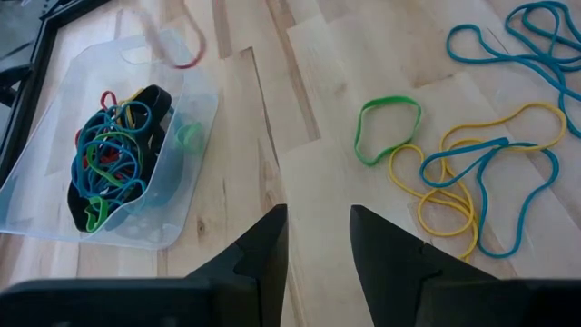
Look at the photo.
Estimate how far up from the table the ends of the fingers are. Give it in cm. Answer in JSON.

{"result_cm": 11.7}

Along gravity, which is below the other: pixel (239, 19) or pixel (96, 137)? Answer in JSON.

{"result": "pixel (239, 19)"}

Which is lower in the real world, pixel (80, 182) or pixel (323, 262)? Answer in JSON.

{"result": "pixel (323, 262)"}

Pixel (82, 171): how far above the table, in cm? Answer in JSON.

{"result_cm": 4.7}

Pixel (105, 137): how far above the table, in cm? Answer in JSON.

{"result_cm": 5.0}

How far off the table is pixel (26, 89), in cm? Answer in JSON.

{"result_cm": 1.7}

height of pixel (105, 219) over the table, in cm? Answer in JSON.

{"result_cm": 3.7}

